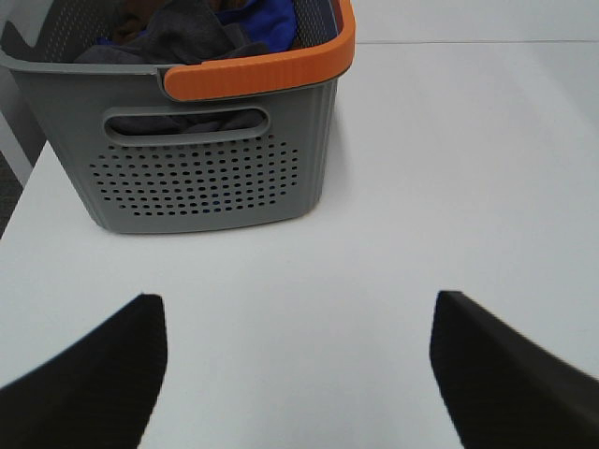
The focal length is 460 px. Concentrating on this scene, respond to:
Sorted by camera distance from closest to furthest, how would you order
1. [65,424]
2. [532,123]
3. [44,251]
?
1. [65,424]
2. [44,251]
3. [532,123]

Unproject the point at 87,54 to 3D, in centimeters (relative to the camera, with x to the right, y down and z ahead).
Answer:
(-21.0, -15.0, 46.6)

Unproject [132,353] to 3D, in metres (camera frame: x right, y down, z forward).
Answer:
(-0.035, 0.031, 0.097)

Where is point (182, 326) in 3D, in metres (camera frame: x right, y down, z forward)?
(-0.098, 0.104, 0.392)

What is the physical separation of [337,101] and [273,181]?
0.797ft

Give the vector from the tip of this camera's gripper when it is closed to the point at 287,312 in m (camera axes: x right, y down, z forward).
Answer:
(-0.009, 0.063, 0.283)

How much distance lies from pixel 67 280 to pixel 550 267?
0.449 metres

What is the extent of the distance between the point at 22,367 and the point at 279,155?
0.263 meters

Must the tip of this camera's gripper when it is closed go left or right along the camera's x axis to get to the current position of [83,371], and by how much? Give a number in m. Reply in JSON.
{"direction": "left", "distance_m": 0.037}

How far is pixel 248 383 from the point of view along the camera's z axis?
0.361 m

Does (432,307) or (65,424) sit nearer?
(65,424)

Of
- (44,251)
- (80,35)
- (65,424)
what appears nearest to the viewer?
(65,424)

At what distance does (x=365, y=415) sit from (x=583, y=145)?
0.433m

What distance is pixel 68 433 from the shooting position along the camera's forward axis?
71 millimetres

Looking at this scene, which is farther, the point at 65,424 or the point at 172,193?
the point at 172,193

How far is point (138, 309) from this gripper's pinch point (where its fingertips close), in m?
0.040

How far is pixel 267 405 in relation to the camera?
35.1cm

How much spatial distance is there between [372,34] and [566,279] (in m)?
0.474

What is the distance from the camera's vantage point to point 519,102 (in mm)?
624

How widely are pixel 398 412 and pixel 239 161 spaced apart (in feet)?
0.761

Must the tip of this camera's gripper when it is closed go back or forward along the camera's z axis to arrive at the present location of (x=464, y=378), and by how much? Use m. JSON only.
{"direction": "back", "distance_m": 0.019}

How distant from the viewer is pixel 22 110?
589mm

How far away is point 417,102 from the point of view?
2.026ft

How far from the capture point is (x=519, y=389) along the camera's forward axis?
80 millimetres

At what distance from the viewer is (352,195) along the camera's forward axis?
1.638ft

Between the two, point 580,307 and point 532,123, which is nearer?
point 580,307

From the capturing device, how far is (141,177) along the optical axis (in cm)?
38.4
